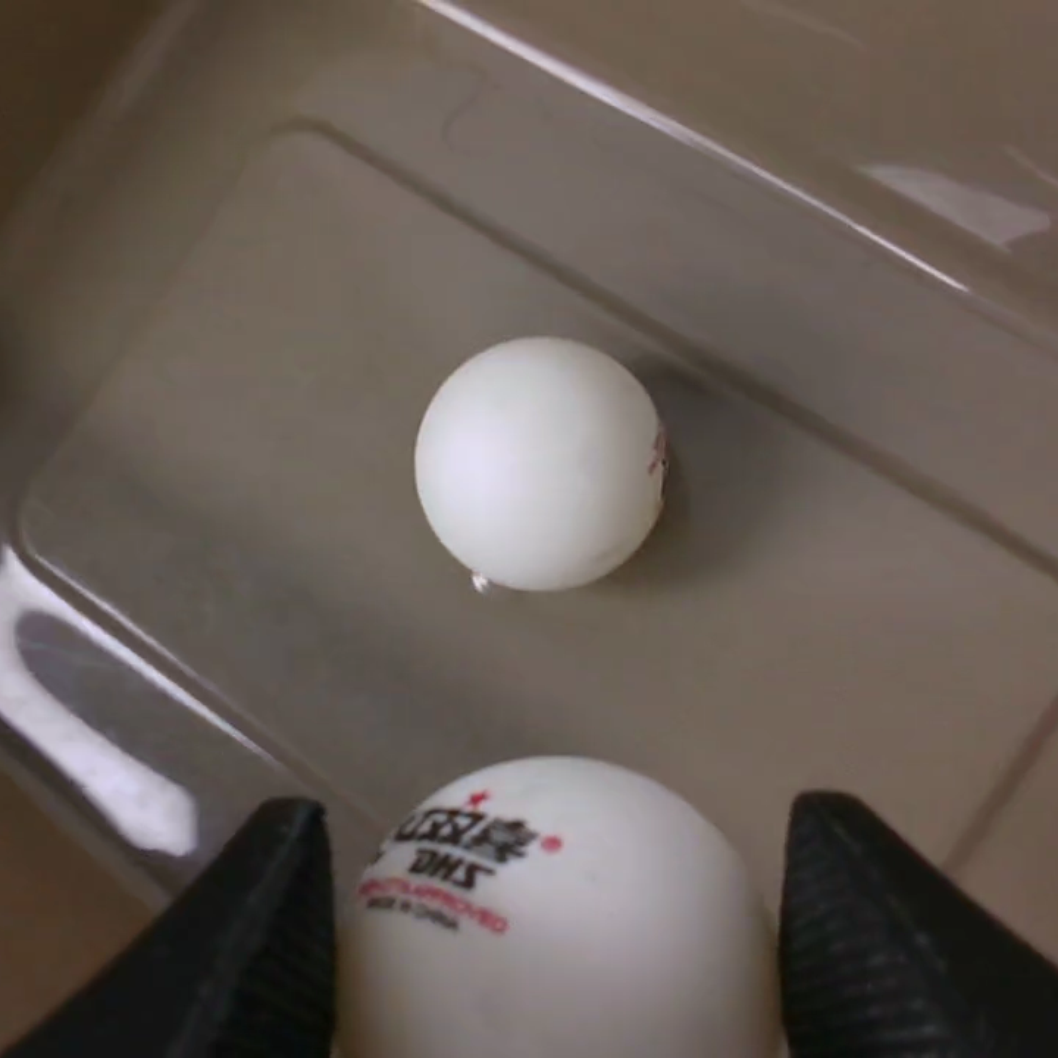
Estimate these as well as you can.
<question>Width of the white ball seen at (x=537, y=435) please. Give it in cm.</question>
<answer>4.0 cm.</answer>
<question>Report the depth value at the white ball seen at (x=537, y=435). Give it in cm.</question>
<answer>20.4 cm.</answer>
